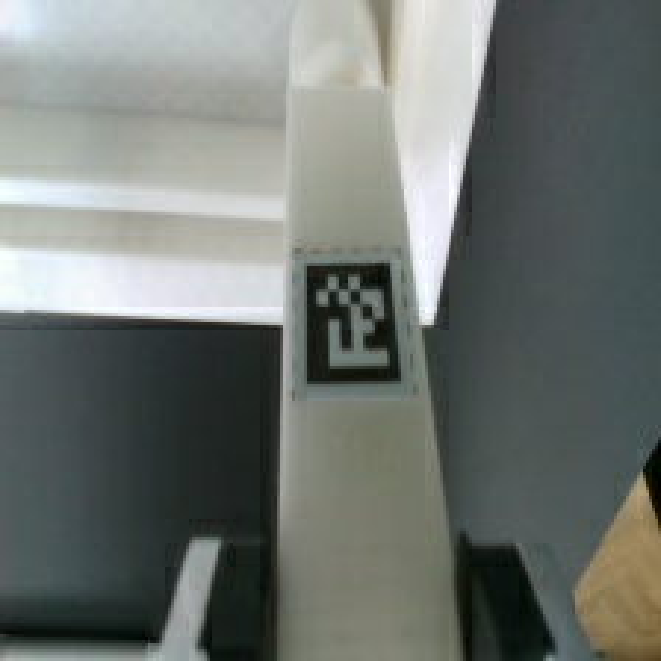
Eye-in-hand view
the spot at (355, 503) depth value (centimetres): 7.5
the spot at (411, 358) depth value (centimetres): 8.5
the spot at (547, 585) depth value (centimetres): 7.6
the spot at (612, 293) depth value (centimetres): 24.1
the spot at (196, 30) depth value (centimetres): 17.4
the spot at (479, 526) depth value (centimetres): 33.8
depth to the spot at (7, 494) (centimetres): 30.7
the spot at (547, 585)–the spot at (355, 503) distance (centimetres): 3.2
